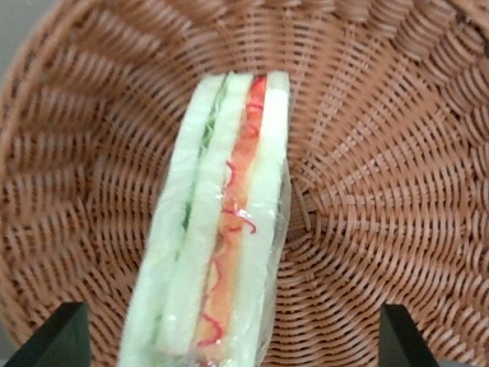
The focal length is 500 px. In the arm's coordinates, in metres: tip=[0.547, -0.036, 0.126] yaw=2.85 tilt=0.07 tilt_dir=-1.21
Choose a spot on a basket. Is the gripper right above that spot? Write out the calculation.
Basket: at (439, 200)
Spot straight below the gripper: (243, 292)
Gap right in the image: about 0.098 m
Gap up in the image: about 0.014 m
Image right, in the arm's axes = (cos(yaw), sin(yaw)) = (cos(2.85), sin(2.85)) = (-0.958, 0.287)
Image up, in the arm's axes = (-sin(yaw), cos(yaw)) = (-0.287, -0.958)
Move = gap right * image right + gap up * image up = 0.098 * (-0.958, 0.287) + 0.014 * (-0.287, -0.958) = (-0.098, 0.015) m
Goal = tip + move = (0.547, -0.036) + (-0.098, 0.015) = (0.449, -0.021) m
Distance to move = sqrt((-0.098)^2 + 0.015^2) = 0.099 m
Lined up (within 0.02 m)? 0.099 >= 0.02, so no
